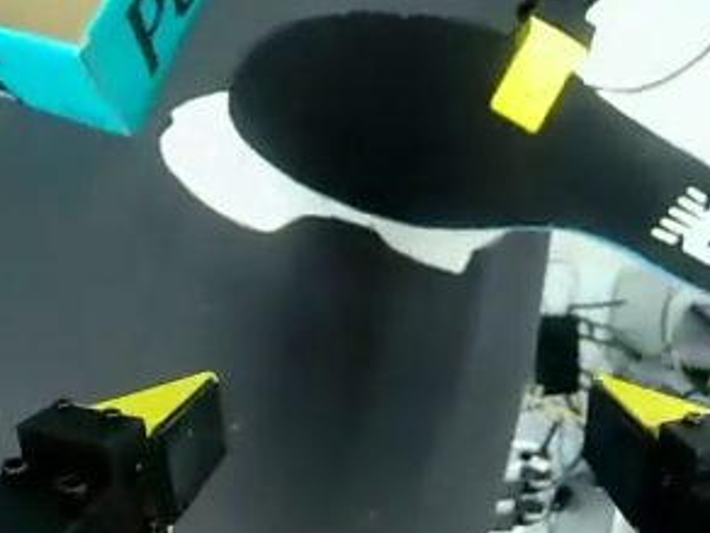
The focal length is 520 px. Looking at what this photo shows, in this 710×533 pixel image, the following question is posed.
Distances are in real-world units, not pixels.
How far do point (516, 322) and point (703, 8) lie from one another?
6.710 ft

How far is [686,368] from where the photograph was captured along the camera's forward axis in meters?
0.983

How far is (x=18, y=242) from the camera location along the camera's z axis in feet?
1.297

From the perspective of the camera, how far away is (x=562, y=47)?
0.172 metres

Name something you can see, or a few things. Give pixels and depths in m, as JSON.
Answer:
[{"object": "insole", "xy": [482, 139], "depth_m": 0.190}]

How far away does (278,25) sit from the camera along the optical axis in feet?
1.501

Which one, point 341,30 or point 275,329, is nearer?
point 341,30

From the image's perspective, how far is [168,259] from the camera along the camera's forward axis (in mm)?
418

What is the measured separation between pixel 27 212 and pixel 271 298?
0.240m

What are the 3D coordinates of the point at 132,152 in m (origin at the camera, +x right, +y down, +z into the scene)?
(-0.201, -0.095, 0.422)

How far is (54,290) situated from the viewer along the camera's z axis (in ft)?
1.304

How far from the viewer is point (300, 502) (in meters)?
0.411

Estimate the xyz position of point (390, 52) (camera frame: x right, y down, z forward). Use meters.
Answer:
(0.013, -0.084, 0.191)

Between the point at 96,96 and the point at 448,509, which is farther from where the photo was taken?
the point at 448,509

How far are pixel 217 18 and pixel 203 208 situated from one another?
19.1 cm

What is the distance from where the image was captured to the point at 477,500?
43.5 centimetres

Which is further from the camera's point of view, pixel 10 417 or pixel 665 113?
pixel 665 113

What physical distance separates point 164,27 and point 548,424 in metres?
1.125
